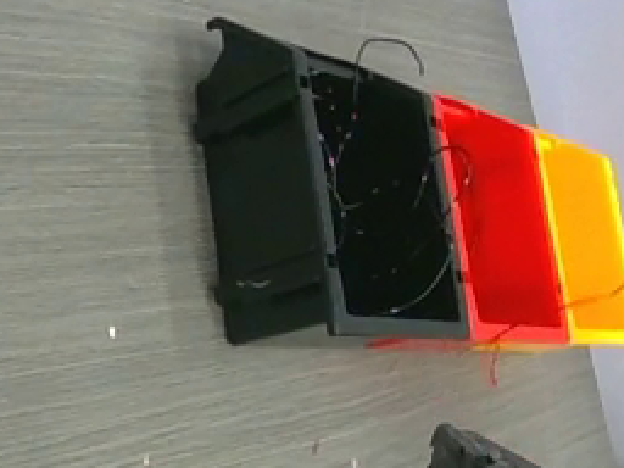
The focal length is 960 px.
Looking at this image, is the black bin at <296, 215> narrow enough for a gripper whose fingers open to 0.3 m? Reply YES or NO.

YES.

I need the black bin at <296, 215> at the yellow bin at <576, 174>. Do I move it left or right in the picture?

Right.

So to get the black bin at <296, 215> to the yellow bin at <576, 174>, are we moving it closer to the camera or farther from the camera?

Farther.

